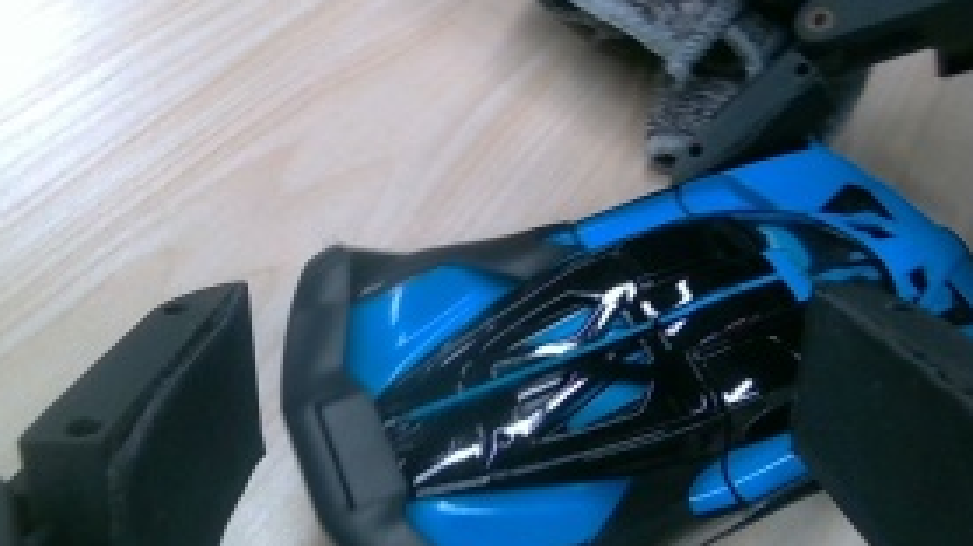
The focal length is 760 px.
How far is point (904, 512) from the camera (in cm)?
7.2
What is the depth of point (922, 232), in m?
0.162
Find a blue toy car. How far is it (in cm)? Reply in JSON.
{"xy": [540, 376], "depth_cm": 12.4}
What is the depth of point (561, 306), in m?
0.132
